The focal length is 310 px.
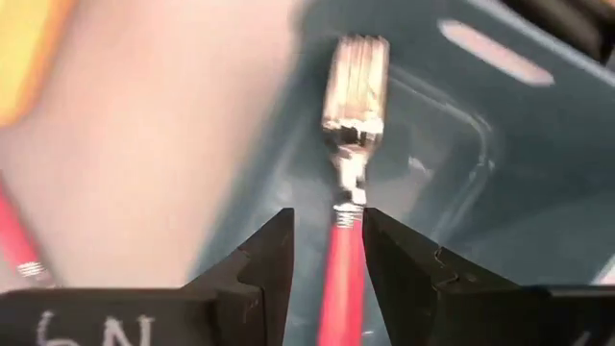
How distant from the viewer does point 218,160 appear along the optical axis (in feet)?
0.648

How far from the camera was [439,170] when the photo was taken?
0.191 meters

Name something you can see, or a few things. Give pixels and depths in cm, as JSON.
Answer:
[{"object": "red-pink-handled fork", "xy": [343, 259], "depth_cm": 18.5}]

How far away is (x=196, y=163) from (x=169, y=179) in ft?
0.070

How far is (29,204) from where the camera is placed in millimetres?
210

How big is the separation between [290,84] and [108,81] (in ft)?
0.368

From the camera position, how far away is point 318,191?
197mm

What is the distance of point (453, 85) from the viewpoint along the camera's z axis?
169mm

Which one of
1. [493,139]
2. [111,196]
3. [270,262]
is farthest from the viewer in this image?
[111,196]

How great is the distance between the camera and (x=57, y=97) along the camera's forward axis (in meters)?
0.193

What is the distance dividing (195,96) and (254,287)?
0.526 feet

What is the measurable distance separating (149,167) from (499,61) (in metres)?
0.201

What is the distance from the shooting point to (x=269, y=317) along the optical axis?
0.206ft

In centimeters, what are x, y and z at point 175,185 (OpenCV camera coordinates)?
(-8.6, 0.8, 20.3)

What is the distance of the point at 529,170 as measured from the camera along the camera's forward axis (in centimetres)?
16.4

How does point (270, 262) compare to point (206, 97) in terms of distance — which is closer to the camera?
point (270, 262)

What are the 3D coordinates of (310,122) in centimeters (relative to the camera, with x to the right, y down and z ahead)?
(0.2, -3.0, 18.9)

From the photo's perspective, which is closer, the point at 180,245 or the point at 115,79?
the point at 115,79
